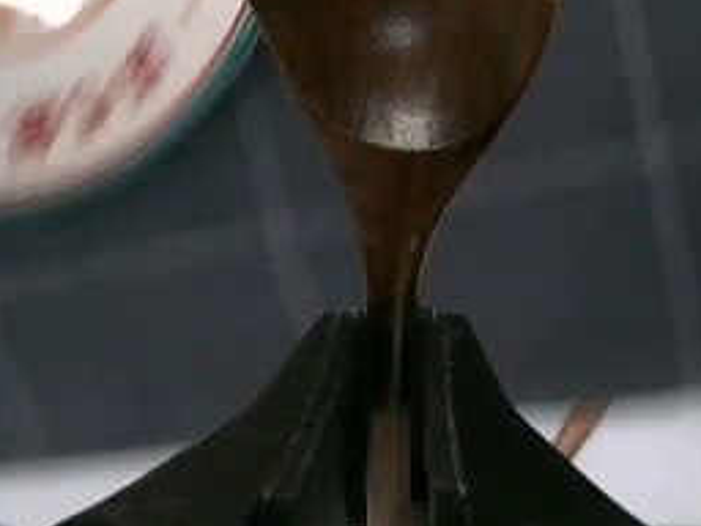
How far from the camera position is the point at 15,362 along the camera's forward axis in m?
0.321

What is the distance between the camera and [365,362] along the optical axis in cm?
13.9

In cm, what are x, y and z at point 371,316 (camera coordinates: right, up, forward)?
(0.3, -0.7, 13.7)

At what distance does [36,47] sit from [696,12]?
16.5 cm

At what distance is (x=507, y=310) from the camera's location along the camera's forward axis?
0.279 metres

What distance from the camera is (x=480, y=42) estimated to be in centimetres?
11.8

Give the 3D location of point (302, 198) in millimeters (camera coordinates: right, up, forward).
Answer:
(-12, 17, 282)

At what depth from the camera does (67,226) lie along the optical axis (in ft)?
0.986

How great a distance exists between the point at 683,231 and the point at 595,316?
0.104ft

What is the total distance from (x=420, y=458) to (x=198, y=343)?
0.174m

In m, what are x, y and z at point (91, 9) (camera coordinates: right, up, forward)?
(-0.065, 0.064, 0.273)

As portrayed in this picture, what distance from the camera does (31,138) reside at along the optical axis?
0.927ft

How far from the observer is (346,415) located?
130mm

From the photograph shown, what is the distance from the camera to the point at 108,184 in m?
0.293

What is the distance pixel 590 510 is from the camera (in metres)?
0.082
